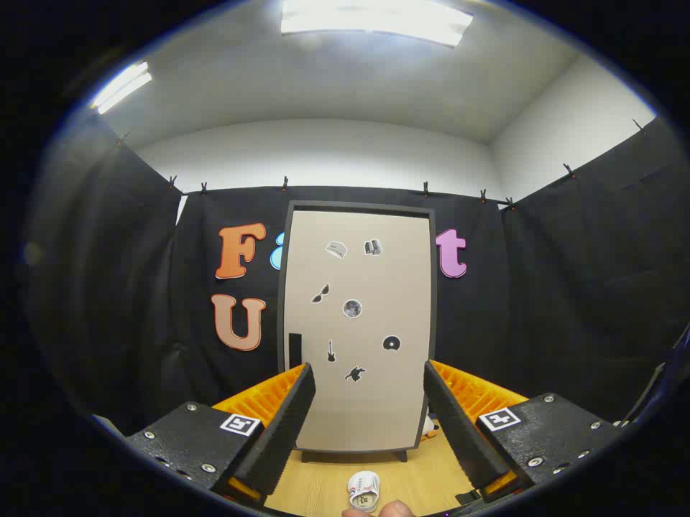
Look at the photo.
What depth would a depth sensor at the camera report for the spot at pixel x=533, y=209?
96.4 cm
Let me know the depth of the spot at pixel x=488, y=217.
114.7 cm
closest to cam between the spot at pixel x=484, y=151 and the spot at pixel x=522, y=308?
the spot at pixel x=522, y=308
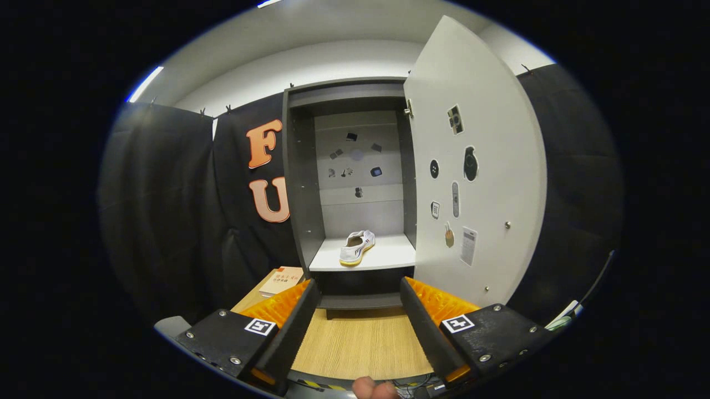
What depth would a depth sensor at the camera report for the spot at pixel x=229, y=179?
98.5 cm
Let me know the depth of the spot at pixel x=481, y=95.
13.5 cm
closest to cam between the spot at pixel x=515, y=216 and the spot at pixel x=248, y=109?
the spot at pixel x=515, y=216
